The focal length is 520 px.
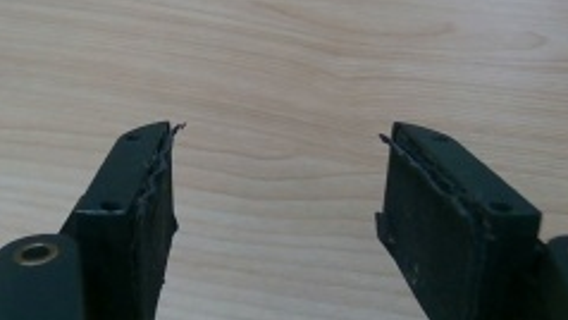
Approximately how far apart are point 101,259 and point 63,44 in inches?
8.04

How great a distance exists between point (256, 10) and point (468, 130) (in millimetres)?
118

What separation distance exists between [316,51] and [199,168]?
8.5cm

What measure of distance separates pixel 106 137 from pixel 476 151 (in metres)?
0.150

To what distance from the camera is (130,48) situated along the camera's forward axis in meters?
0.243

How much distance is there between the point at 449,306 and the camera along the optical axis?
8.2 centimetres

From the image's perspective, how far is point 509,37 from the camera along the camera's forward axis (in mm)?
257

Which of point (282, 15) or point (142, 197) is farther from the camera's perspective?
point (282, 15)

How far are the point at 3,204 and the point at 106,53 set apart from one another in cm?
8.8

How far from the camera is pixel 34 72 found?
0.231 m

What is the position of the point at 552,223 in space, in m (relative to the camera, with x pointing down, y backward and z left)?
(0.022, -0.195, -0.095)

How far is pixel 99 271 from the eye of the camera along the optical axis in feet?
0.234

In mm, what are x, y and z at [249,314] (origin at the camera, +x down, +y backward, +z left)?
(49, -169, 12)

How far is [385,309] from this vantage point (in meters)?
0.173

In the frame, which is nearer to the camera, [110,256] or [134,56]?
[110,256]

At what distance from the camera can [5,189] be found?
7.58 inches

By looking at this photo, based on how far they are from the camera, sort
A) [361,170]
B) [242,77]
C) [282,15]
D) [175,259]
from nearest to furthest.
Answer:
[175,259] < [361,170] < [242,77] < [282,15]

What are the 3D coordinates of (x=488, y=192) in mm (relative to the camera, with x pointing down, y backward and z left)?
(4, -77, -29)

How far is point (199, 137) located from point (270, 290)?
71 millimetres

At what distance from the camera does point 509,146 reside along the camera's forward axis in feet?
0.708

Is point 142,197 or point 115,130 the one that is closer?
point 142,197

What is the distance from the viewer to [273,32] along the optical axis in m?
0.253

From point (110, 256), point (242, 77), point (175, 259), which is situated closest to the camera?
point (110, 256)
